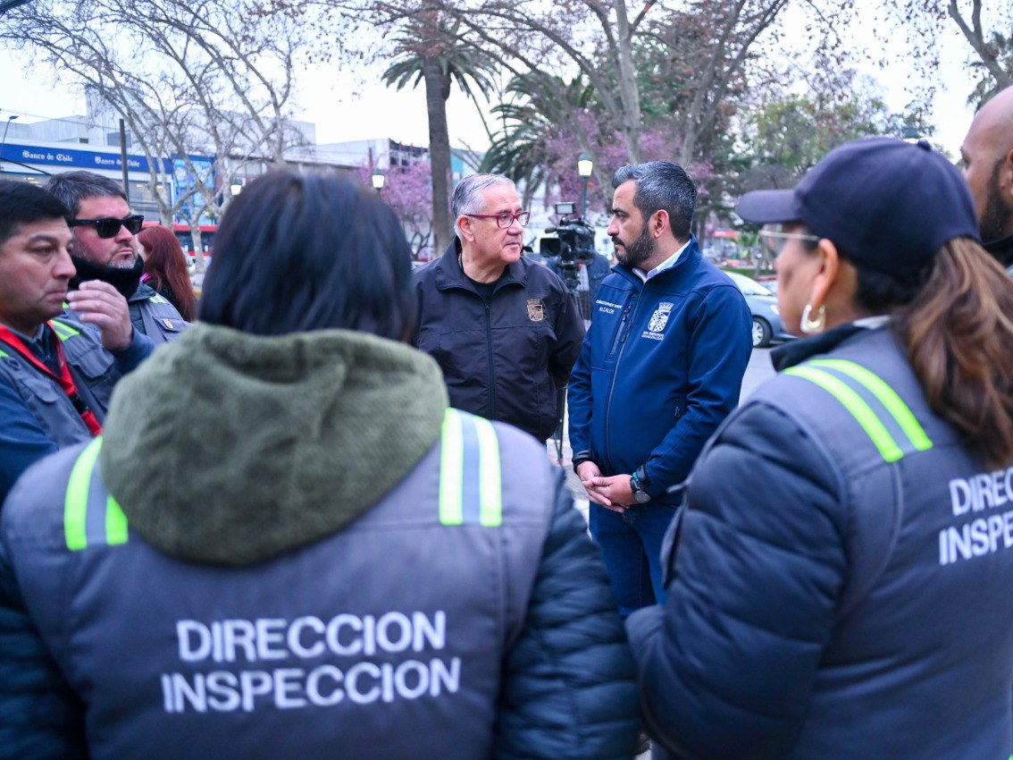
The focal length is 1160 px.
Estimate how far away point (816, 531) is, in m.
1.22
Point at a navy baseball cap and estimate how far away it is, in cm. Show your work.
Position in the image: (877, 204)
Endpoints: (740, 199), (975, 211)
Size in pixels = √((975 - 740)² + (211 - 199)²) = 235 px
Physical size ≈ 26.4 cm
Depth = focal length · physical size / size in pixels = 1160 · 26.4 / 235 = 130.3 cm
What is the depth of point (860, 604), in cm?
124.9
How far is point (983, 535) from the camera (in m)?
1.28
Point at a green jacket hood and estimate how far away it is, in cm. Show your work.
Position in the image: (264, 437)
Endpoints: (103, 478), (446, 392)
Size in pixels = √((446 - 103)² + (478 - 392)²) = 354 px
Physical size ≈ 35.4 cm
Depth = focal length · physical size / size in pixels = 1160 · 35.4 / 354 = 116.0 cm
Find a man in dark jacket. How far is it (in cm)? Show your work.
Position in the image: (650, 375)
Endpoints: (627, 611), (674, 164)
Size in pixels = √((674 - 627)² + (611 - 164)²) = 449 px
Physical size ≈ 86.8 cm
Depth = focal length · physical size / size in pixels = 1160 · 86.8 / 449 = 224.2 cm
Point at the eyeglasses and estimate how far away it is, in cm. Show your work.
Position in the image: (111, 224)
Endpoints: (68, 225), (142, 224)
Size in pixels = √((142 - 68)² + (225 - 224)²) = 74 px
Physical size ≈ 14.8 cm
Depth = focal length · physical size / size in pixels = 1160 · 14.8 / 74 = 232.0 cm
